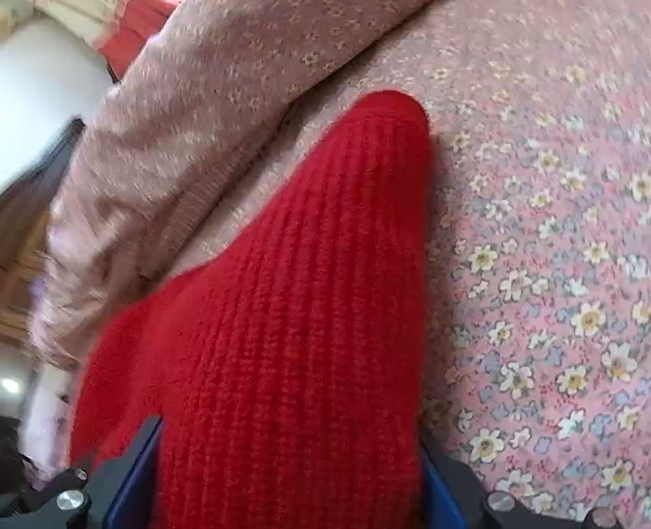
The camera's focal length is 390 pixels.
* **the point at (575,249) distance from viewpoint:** 11.1 cm
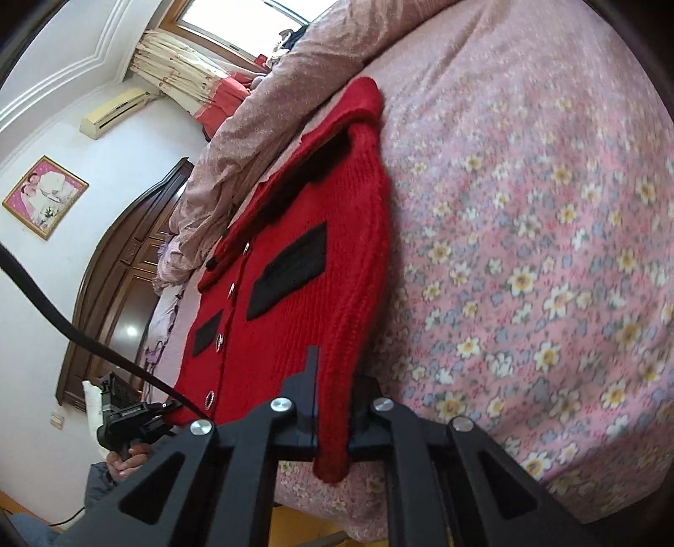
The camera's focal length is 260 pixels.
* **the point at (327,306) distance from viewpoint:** 14.6 cm
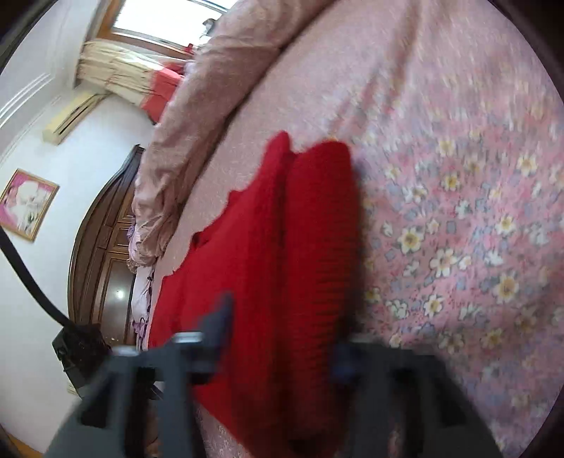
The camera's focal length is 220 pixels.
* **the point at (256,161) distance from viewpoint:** 26.7 cm
